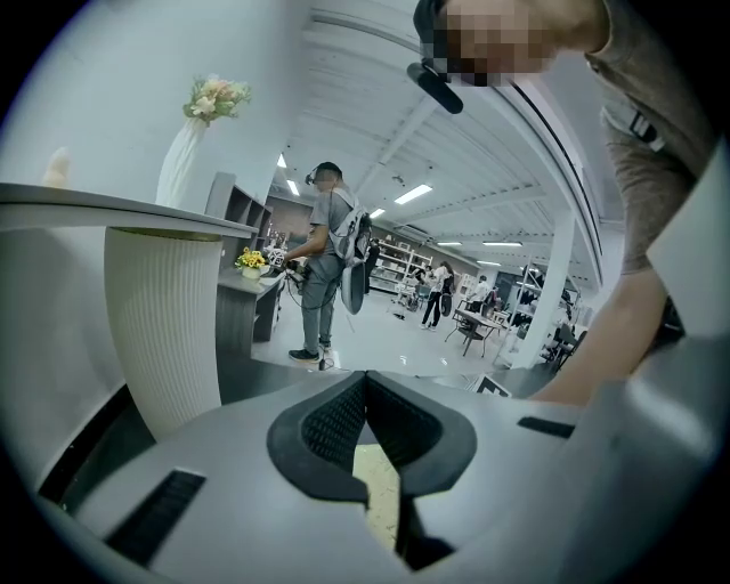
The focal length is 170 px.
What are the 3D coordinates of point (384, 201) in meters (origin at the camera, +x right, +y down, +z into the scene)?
(0.566, -2.500, 4.479)

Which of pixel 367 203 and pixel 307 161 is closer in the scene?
pixel 307 161

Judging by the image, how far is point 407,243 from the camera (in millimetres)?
4885

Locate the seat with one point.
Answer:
(376, 489)

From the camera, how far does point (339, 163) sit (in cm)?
311.5

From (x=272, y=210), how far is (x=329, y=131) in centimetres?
182.9

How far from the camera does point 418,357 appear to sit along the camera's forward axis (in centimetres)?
222.2

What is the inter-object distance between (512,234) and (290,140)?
5.711m

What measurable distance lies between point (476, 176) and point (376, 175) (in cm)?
192.7

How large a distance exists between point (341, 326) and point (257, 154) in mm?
2276

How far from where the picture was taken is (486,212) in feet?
10.822

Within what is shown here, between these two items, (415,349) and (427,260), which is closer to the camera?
(415,349)

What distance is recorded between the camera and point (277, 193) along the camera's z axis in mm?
4178

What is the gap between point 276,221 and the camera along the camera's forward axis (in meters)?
4.355

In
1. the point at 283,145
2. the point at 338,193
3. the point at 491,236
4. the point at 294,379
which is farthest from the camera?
the point at 491,236

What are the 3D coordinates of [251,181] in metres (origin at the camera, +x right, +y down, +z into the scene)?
(-0.935, -0.906, 1.144)

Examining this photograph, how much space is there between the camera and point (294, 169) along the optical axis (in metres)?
3.656

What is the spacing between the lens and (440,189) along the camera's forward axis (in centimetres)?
315.8
